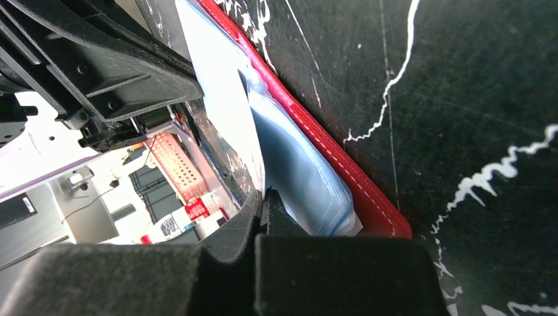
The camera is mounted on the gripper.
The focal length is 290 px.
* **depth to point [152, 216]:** 2670 mm
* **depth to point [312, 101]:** 96 mm
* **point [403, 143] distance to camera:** 69 mm
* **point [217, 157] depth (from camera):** 375 mm
